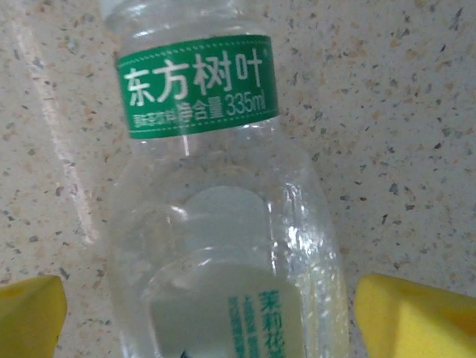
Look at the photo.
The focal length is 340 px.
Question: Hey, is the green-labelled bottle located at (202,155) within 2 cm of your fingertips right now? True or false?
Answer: false

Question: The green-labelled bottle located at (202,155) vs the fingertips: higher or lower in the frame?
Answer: higher

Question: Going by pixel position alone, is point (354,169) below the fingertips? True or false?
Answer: false

